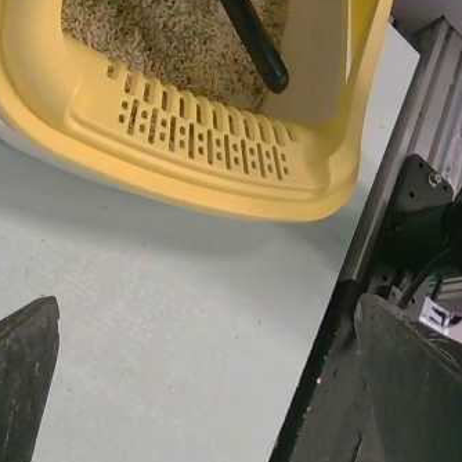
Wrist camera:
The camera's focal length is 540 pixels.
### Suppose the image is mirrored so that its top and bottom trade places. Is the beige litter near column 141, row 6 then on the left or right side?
Left.

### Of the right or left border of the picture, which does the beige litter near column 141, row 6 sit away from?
Right.

